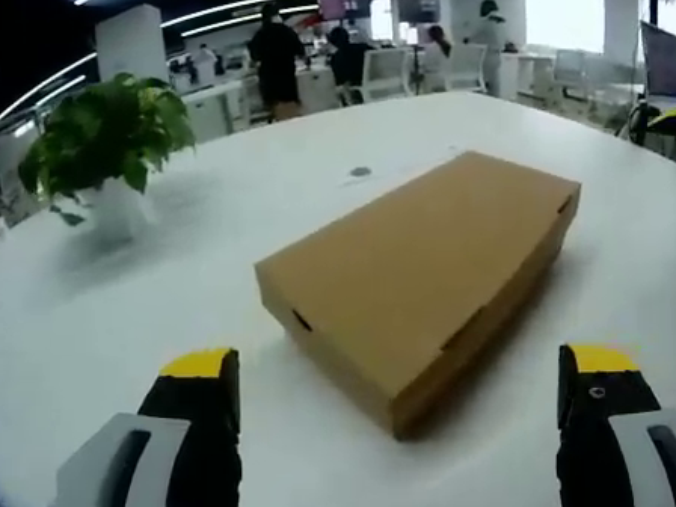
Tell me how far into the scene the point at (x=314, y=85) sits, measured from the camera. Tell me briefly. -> Its depth is about 9.1 feet.
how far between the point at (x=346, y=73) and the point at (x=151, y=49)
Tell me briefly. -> I get 12.8 feet.
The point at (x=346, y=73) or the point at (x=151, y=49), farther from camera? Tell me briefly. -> The point at (x=151, y=49) sits farther back.
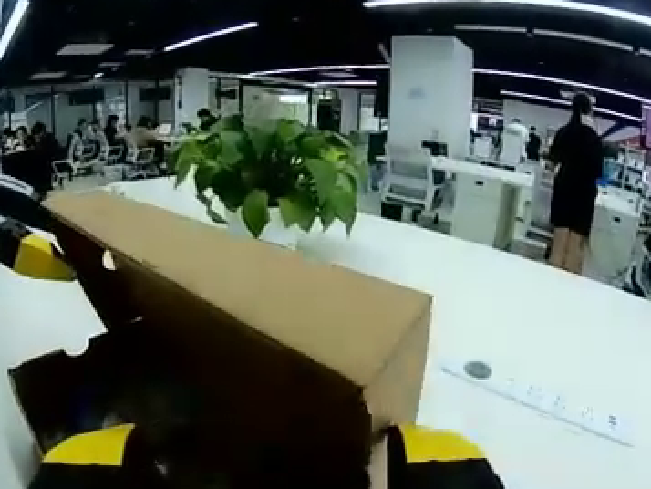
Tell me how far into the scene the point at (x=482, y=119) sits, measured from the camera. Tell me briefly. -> Its depth is about 19.3 feet.
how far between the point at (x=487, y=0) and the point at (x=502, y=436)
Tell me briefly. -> I get 14.3 feet.
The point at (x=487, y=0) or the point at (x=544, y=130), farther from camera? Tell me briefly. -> The point at (x=544, y=130) sits farther back.
